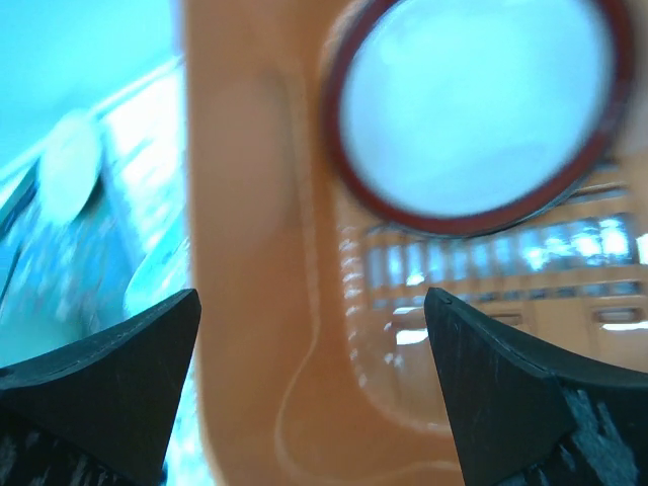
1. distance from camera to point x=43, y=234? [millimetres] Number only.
609
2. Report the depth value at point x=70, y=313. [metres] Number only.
0.56
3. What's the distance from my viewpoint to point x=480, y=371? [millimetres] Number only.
96
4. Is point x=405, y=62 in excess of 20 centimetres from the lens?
Yes.
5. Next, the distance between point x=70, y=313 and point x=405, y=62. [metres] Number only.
0.55
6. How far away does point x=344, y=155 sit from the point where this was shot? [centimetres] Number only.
31
